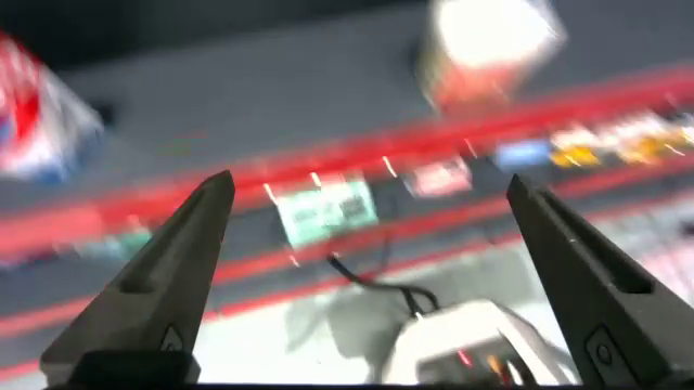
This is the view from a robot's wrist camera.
Say how much deeper the surface at (400,219) sits than the surface at (145,63). Measure in cm.
About 36.6 cm
Who's farther from the camera here, the surface at (444,264) or the surface at (92,183)?
The surface at (444,264)
The surface at (629,38) is how far from the camera, in cm?
About 35.9 cm
What's the range from the camera to the surface at (153,119), in cm?
About 32.8 cm
